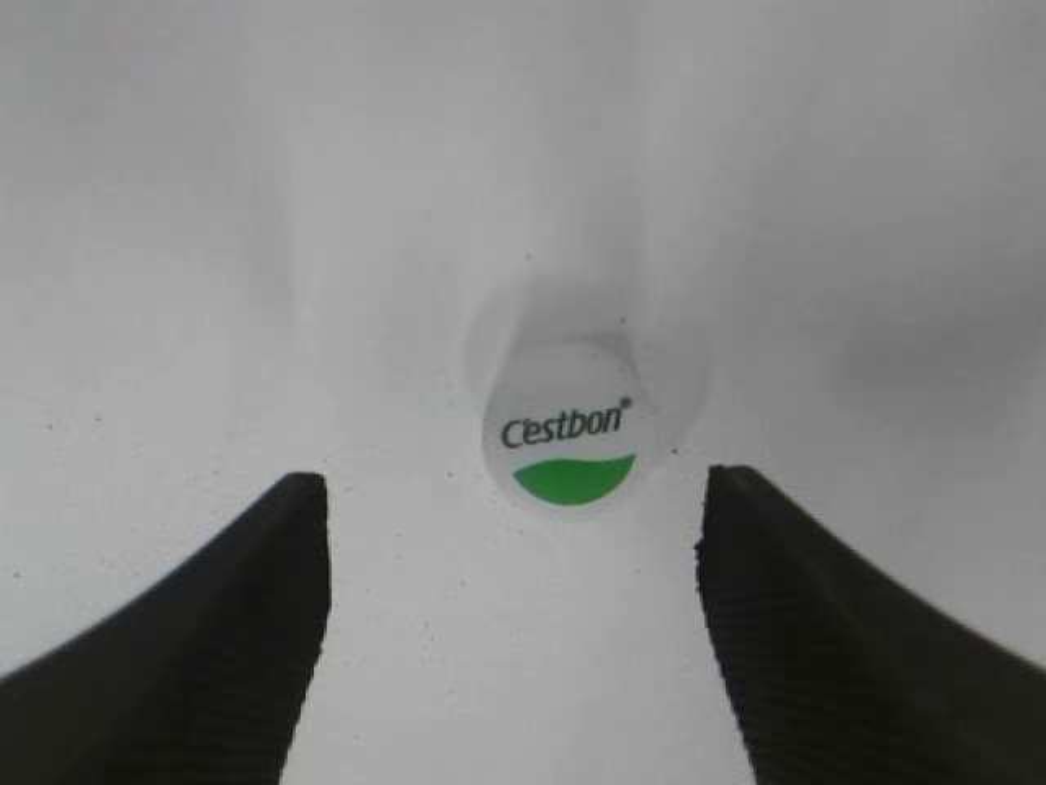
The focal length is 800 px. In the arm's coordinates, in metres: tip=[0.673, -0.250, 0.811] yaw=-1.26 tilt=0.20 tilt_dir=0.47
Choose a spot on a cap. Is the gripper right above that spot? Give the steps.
Cap: at (566, 419)
Spot straight below the gripper: (520, 505)
Gap right in the picture: about 0.007 m
Gap up in the picture: about 0.016 m
Picture right, in the arm's axes = (cos(yaw), sin(yaw)) = (cos(-1.26), sin(-1.26)) = (0.306, -0.952)
Picture up, in the arm's axes = (-sin(yaw), cos(yaw)) = (0.952, 0.306)
Move = gap right * picture right + gap up * picture up = 0.007 * (0.306, -0.952) + 0.016 * (0.952, 0.306) = (0.017, -0.002) m
Target = tip + move = (0.673, -0.250) + (0.017, -0.002) = (0.690, -0.252) m
Length of the move = sqrt(0.017^2 + (-0.002)^2) = 0.017 m
Lined up (within 0.02 m)? 0.017 < 0.02, so yes
